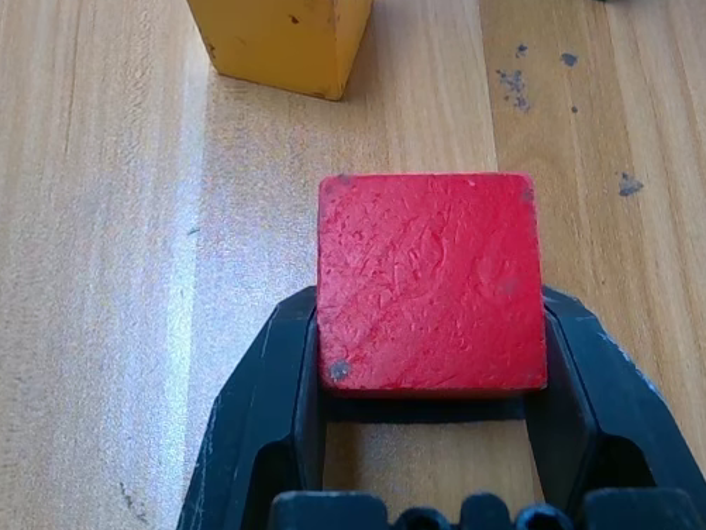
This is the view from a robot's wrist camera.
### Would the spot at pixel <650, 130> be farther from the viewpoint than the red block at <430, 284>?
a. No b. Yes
b.

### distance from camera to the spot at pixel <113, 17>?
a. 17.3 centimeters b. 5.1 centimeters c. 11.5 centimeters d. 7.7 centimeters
a.

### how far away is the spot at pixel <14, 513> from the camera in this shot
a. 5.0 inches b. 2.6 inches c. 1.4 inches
a.

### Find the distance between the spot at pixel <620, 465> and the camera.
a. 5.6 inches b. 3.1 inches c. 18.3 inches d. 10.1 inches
b.

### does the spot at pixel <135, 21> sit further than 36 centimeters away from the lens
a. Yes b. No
b.

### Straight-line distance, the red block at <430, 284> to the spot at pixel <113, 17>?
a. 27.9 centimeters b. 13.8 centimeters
b.

